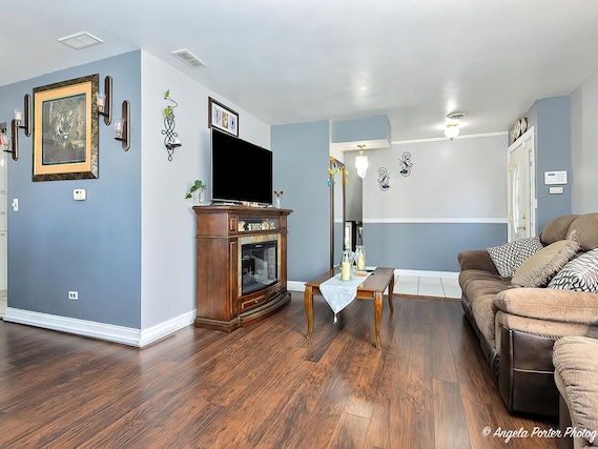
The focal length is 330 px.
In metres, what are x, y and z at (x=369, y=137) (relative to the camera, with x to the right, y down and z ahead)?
(0.95, -1.18, 4.46)

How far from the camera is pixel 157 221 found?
286 cm

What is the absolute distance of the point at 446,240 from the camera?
5.64m

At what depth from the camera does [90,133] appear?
9.43 ft

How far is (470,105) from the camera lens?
4021 millimetres

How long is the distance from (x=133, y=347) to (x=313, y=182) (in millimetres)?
2994

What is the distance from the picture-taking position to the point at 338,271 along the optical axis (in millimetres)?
3622

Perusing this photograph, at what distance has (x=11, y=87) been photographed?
3336 mm

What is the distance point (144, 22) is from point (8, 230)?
101 inches

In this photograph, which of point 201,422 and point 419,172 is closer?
point 201,422

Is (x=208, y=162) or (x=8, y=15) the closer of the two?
(x=8, y=15)

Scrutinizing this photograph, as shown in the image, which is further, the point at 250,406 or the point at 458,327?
the point at 458,327

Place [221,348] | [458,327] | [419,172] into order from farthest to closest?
[419,172] → [458,327] → [221,348]

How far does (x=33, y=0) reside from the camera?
2053 mm

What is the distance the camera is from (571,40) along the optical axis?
8.29 ft

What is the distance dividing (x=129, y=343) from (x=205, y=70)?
8.13ft

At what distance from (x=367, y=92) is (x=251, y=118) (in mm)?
1617

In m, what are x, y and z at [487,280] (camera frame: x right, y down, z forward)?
(1.65, 0.49, 2.89)

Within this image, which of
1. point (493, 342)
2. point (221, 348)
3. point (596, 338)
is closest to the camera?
point (596, 338)

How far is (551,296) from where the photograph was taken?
61.8 inches

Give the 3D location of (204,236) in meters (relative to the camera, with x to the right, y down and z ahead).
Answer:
(-0.91, 0.11, 3.18)

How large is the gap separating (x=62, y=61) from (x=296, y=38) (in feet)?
6.76

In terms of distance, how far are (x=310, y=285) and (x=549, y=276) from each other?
1.67 metres
